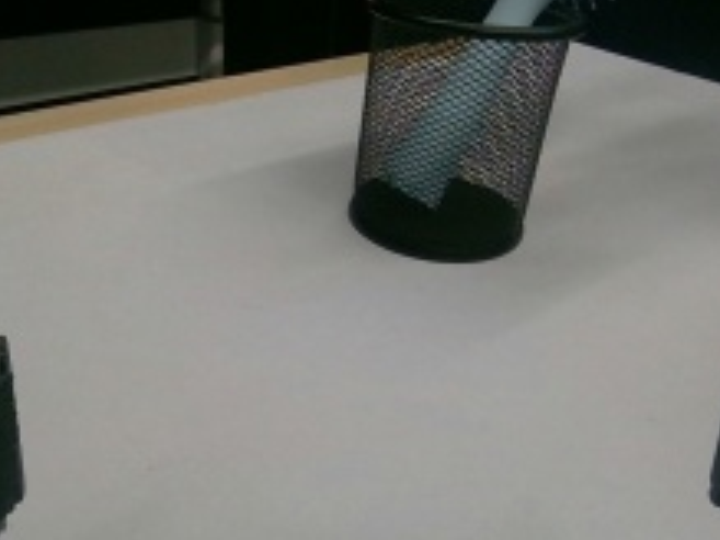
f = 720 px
straight-line distance the brush handle near [461, 103] to the spot at pixel [501, 93]: 1.5 centimeters.
the brush handle near [461, 103] vs the spot at pixel [399, 485] closest: The spot at pixel [399, 485].
the spot at pixel [67, 350] depth (from camera): 23.8 centimeters.
sensor-to-spot at pixel [129, 321] distance: 25.7 centimeters.
camera-nearest of the spot at pixel [678, 80] and the spot at pixel [8, 255]: The spot at pixel [8, 255].
measured depth of the spot at pixel [501, 93]: 28.3 centimeters.
